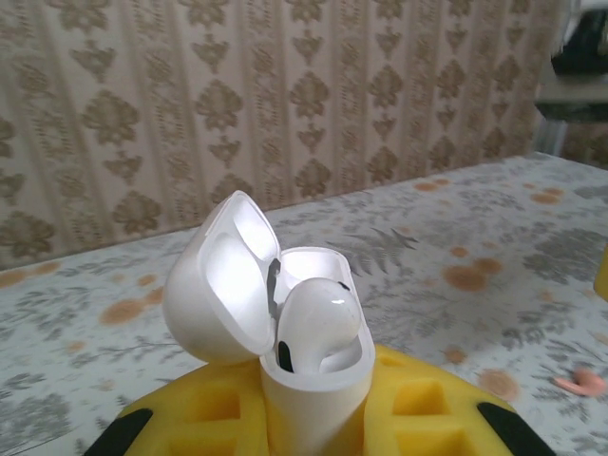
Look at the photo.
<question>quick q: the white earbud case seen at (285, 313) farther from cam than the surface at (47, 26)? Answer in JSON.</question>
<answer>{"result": false}</answer>
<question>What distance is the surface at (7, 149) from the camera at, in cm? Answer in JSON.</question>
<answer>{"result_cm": 44.9}</answer>
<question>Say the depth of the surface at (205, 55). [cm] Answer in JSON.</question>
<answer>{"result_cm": 49.4}</answer>
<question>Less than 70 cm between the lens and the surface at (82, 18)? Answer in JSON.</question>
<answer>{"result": true}</answer>
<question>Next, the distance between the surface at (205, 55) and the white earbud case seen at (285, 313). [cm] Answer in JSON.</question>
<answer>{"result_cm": 50.8}</answer>
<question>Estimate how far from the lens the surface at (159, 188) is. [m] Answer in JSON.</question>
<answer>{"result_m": 0.541}</answer>
